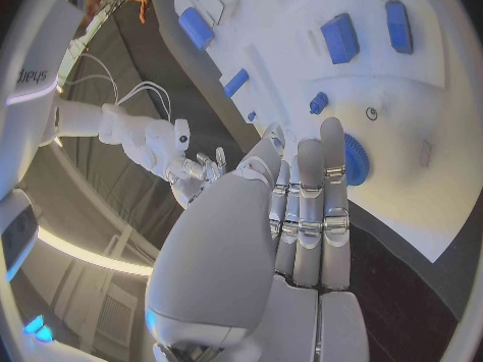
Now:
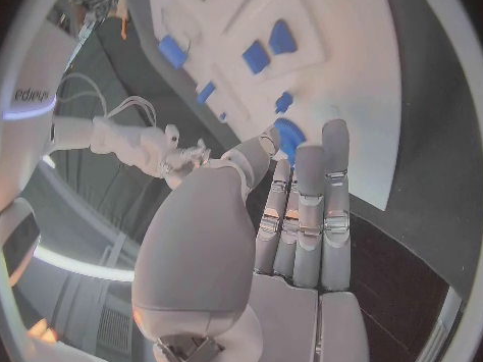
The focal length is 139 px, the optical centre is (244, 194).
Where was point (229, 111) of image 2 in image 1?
[261, 110]
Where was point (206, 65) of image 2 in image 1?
[238, 49]
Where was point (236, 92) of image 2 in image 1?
[279, 87]
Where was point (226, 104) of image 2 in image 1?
[259, 101]
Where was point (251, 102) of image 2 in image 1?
[298, 103]
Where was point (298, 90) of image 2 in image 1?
[384, 102]
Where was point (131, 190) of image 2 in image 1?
[142, 183]
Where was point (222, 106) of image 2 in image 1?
[252, 103]
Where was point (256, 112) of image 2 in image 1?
[303, 117]
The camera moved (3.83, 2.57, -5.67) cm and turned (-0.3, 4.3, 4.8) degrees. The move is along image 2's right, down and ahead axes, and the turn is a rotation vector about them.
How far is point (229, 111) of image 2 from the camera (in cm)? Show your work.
Same point in image 1: (261, 110)
Lens distortion: too large to triangulate
Depth by eye ≈ 27.6 cm
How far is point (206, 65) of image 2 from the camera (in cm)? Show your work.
Same point in image 1: (238, 49)
Lens distortion: too large to triangulate
Depth by eye ≈ 22.0 cm
